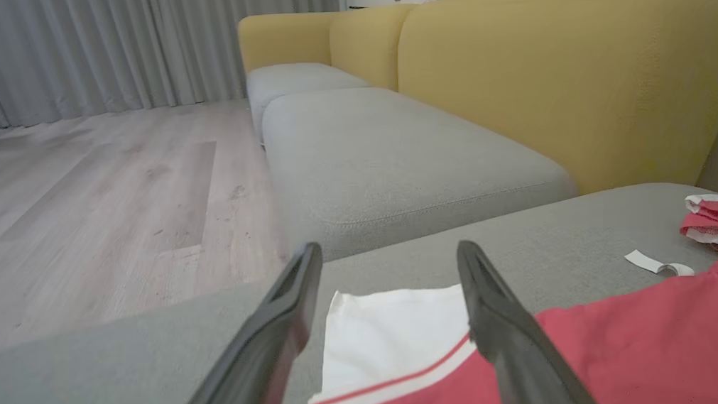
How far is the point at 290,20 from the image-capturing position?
2553 millimetres

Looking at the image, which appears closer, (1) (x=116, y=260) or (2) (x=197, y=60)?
(1) (x=116, y=260)

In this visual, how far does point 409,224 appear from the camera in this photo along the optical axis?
564mm

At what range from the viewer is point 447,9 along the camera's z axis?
119.3 cm

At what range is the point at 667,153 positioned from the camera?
0.635m

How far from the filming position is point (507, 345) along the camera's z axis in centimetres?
6.9

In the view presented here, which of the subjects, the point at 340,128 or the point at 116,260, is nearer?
the point at 340,128

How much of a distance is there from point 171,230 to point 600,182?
50.93 inches

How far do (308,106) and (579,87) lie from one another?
0.791 m

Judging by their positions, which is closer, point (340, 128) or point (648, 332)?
point (648, 332)

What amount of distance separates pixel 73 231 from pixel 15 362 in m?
1.216

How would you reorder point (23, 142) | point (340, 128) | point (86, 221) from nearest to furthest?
point (340, 128), point (86, 221), point (23, 142)

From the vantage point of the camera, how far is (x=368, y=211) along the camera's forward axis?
565 mm

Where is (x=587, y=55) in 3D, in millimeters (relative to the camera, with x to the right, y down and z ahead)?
(453, -294, 662)

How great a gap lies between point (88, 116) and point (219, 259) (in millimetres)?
2965

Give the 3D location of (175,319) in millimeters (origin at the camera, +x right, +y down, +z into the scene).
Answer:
(-177, 113, 338)

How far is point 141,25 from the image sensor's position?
9.976ft

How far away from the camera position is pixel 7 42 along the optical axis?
110.84 inches

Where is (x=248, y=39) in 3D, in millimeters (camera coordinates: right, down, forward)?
(-774, -1142, 2558)

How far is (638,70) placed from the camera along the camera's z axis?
1.906 feet

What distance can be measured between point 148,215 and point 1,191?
96.6cm

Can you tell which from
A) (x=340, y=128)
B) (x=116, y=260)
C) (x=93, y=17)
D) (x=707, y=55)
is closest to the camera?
(x=707, y=55)

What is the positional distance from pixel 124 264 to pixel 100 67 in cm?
279.0
